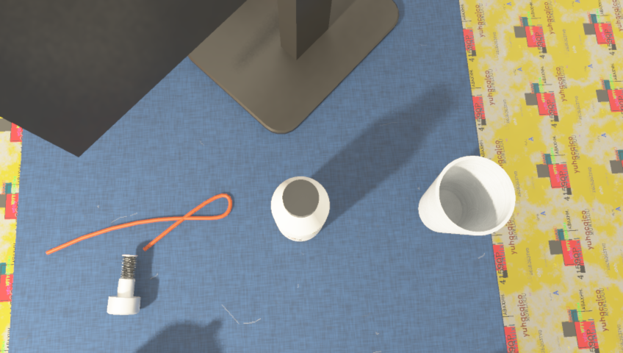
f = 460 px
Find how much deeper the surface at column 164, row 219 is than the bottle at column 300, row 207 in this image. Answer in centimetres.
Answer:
13
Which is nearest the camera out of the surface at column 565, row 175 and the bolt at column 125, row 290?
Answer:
bolt at column 125, row 290
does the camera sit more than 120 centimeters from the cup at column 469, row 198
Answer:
Nope.
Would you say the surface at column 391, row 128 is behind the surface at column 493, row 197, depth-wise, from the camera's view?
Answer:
Yep.
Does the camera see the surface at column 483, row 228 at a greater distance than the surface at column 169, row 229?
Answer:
Nope.
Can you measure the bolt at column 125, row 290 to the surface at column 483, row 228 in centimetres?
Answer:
36
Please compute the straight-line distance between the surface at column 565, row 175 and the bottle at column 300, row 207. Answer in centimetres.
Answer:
120
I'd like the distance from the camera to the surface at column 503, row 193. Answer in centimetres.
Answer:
43
